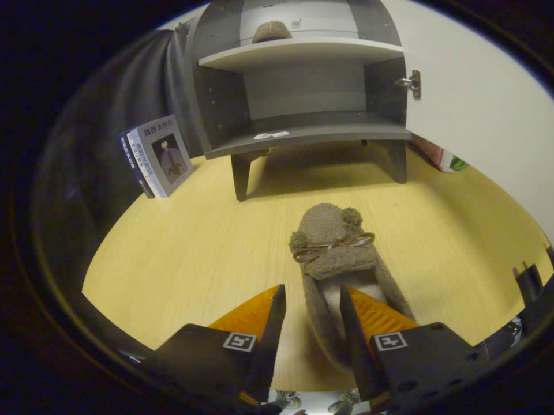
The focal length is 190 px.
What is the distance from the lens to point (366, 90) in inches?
15.79

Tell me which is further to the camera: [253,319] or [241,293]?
[241,293]

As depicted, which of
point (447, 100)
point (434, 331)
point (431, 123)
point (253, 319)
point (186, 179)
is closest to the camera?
point (434, 331)

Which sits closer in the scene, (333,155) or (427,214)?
(427,214)

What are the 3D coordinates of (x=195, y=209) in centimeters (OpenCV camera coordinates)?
(-18.4, 0.3, 39.5)

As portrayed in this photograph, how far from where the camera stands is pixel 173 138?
1.573 ft

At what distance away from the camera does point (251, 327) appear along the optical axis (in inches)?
3.29

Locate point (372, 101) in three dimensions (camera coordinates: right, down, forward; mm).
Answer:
(237, -339, 390)

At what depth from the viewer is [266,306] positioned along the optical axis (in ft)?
0.36

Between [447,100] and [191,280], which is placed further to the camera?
[191,280]

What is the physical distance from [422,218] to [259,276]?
0.26 metres

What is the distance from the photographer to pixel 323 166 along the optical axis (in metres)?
0.42

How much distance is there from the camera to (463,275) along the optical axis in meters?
0.13

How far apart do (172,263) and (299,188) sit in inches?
11.32

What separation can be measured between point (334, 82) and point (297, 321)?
0.62 metres

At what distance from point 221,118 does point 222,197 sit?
18.9 centimetres

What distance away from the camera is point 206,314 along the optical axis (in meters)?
0.19

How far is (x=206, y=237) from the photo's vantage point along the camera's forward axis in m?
0.31

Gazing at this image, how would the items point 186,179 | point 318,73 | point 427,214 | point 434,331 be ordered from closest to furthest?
point 434,331
point 427,214
point 318,73
point 186,179

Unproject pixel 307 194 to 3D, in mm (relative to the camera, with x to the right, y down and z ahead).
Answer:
(56, -28, 343)

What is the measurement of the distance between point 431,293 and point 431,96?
0.955 feet

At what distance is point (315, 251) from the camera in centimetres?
16.7

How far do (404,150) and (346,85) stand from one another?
32.4 cm
